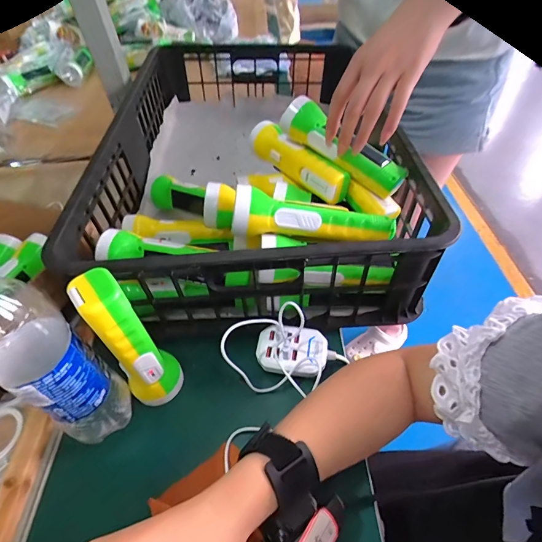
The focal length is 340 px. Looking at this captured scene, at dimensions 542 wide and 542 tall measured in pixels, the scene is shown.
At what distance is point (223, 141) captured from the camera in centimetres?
69.9

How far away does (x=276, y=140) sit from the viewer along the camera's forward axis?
0.475 m

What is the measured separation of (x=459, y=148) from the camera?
0.698m

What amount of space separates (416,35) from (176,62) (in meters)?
0.538

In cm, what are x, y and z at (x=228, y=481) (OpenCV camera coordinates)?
(-2.7, 13.3, 21.6)

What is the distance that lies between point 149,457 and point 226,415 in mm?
86

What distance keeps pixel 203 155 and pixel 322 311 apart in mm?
419

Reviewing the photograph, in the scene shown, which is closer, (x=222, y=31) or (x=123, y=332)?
(x=123, y=332)

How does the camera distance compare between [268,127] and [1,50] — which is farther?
[1,50]

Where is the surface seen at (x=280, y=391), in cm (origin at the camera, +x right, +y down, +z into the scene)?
(1.0, 13.1, 37.0)

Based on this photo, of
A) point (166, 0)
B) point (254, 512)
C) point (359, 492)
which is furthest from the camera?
point (166, 0)

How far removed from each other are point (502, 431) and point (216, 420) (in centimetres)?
26.5

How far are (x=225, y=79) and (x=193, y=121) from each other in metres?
0.116

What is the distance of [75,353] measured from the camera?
26.1 cm

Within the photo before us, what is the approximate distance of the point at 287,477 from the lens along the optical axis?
225mm

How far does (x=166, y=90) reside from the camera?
708 millimetres

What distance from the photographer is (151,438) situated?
359 mm

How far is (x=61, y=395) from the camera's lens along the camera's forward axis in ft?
0.857

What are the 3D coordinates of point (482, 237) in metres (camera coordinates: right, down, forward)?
(1.186, -0.188, 1.921)

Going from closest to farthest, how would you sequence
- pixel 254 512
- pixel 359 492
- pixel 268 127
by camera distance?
pixel 254 512, pixel 359 492, pixel 268 127

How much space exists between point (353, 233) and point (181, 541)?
0.285 meters

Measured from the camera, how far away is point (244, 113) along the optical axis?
0.780 meters

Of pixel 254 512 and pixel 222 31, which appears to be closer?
pixel 254 512
